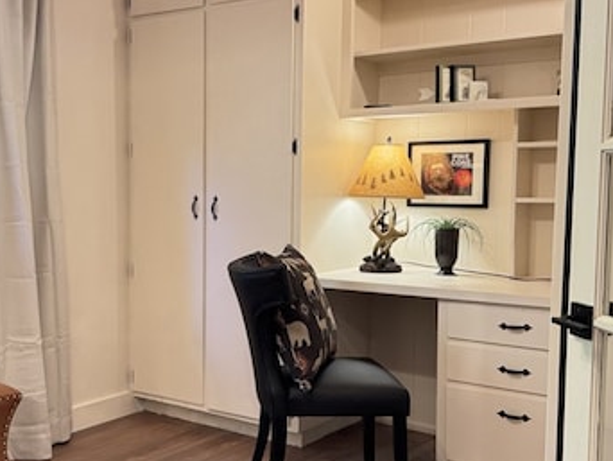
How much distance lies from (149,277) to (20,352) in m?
0.81

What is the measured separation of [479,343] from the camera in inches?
118

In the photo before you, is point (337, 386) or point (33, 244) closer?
point (337, 386)

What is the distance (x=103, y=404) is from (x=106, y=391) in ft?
0.23

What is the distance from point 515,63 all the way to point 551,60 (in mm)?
156

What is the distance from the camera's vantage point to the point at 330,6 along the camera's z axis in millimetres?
3470

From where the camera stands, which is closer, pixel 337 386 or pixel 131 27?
pixel 337 386

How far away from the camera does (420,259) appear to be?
3785 mm

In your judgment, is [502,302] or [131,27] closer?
[502,302]

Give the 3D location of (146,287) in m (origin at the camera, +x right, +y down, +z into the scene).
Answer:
(-0.80, 0.29, 3.84)

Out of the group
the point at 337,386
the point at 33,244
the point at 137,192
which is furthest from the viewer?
the point at 137,192

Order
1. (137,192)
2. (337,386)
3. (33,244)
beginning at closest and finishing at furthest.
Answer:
1. (337,386)
2. (33,244)
3. (137,192)

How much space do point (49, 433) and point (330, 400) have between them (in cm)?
133

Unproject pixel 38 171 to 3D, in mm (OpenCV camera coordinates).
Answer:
(-1172, -258, 3337)

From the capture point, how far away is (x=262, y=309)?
106 inches

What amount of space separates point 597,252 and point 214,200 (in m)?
2.29

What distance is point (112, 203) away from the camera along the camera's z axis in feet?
12.5

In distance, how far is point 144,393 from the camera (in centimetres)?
389

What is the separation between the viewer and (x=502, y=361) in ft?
9.66

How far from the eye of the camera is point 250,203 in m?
3.49

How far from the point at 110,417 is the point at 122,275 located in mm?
709

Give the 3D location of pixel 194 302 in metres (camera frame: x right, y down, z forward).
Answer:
(-0.54, 0.34, 3.68)

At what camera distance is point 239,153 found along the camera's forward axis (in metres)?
3.50
